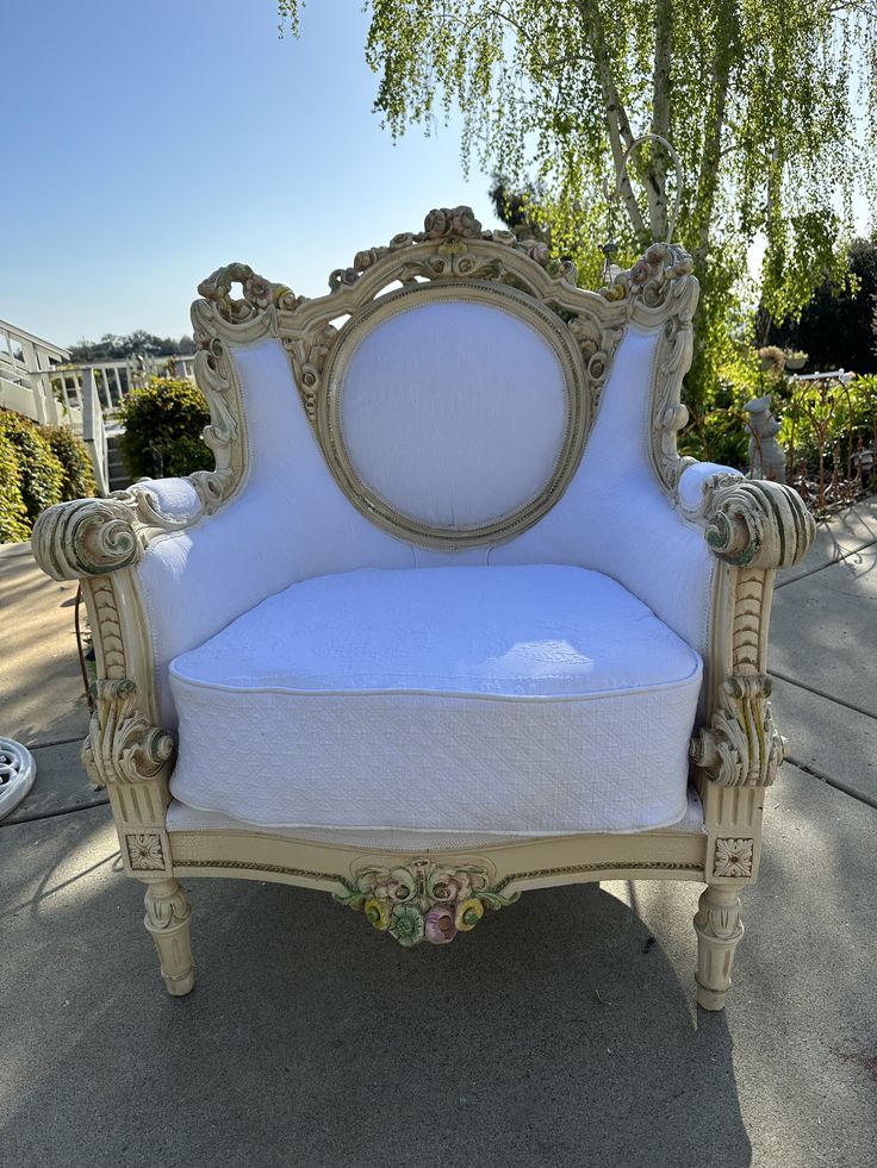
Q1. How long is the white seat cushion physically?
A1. 603 millimeters

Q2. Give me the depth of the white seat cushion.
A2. 989 millimeters

